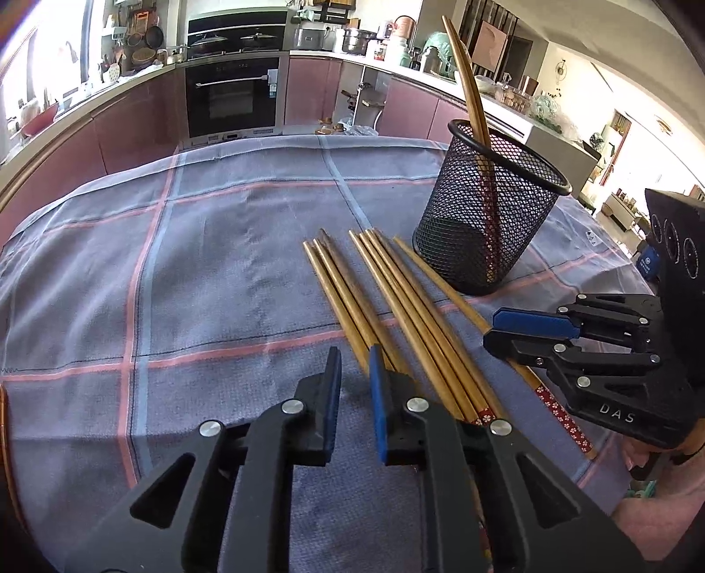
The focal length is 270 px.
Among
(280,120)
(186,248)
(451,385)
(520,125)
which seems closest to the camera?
(451,385)

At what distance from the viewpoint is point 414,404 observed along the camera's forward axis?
0.252 feet

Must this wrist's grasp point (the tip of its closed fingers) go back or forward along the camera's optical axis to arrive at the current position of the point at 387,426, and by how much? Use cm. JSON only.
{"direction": "back", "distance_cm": 5.9}

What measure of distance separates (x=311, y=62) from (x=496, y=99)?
5.297 feet

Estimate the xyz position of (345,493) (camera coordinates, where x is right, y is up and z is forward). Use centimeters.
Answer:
(-0.4, -8.9, 9.1)

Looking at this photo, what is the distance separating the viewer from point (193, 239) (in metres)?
0.17

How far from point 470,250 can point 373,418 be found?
0.375ft

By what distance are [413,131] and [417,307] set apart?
3.659 feet

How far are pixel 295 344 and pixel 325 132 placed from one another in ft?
5.91

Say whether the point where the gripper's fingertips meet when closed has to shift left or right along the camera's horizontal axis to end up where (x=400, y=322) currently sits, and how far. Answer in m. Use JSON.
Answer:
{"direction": "right", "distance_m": 0.026}

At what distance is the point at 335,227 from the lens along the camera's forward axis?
200 mm

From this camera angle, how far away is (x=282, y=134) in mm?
2058

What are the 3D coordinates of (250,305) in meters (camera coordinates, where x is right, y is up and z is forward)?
(-0.058, -0.012, 0.144)

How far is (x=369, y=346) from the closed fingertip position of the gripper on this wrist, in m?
0.01

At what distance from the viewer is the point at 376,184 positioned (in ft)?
0.82

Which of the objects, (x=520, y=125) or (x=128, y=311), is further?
(x=520, y=125)

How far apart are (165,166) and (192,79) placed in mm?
2094

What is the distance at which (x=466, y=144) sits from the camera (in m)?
0.12

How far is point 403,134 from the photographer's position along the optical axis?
109.3 centimetres

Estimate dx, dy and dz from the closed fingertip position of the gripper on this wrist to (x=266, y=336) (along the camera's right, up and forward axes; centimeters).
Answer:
(-4.5, 0.8, 0.3)

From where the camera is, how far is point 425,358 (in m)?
0.14

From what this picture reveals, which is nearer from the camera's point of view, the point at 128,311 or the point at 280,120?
the point at 128,311

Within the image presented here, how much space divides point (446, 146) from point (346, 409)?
369 millimetres

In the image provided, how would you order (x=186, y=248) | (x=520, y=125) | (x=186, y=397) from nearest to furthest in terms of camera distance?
1. (x=186, y=397)
2. (x=186, y=248)
3. (x=520, y=125)

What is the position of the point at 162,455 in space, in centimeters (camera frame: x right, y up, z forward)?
(-8.6, -7.6, 8.0)

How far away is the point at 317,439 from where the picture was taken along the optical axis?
6.7 centimetres

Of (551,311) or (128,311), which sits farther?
(551,311)
